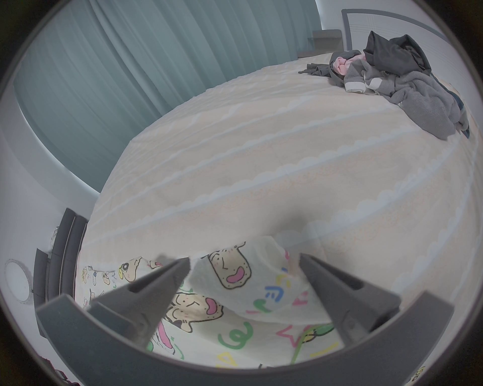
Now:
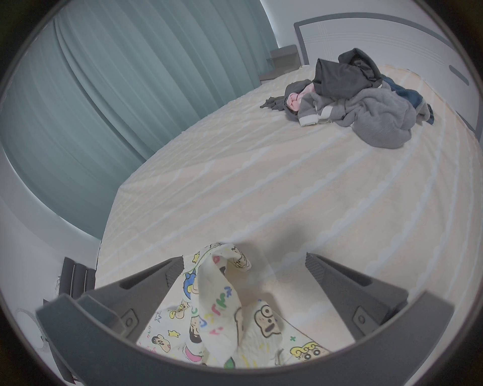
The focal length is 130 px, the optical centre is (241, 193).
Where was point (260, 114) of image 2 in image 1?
[299, 76]
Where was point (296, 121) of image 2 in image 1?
[341, 85]
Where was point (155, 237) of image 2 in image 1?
[153, 179]
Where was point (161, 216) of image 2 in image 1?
[167, 158]
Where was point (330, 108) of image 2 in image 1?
[380, 80]
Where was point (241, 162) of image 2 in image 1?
[275, 108]
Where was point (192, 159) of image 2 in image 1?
[215, 107]
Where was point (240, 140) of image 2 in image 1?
[275, 92]
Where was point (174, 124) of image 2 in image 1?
[199, 84]
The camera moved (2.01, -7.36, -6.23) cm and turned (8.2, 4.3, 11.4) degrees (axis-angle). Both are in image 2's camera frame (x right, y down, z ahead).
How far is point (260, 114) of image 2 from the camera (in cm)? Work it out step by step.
Match in image 1: (299, 76)
Lens distortion: too large to triangulate
Estimated depth ~ 47.1 cm
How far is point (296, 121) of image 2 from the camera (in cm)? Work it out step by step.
Match in image 1: (341, 85)
Lens distortion: too large to triangulate
Estimated depth ~ 35.4 cm
